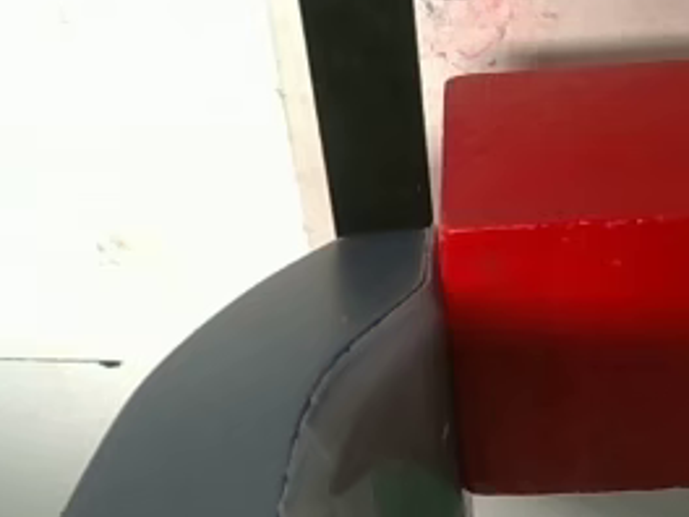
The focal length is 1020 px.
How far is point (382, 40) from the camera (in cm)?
16.2
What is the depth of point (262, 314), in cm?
10.6
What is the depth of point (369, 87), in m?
0.167
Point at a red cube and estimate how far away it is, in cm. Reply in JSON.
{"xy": [630, 215], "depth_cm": 10.5}
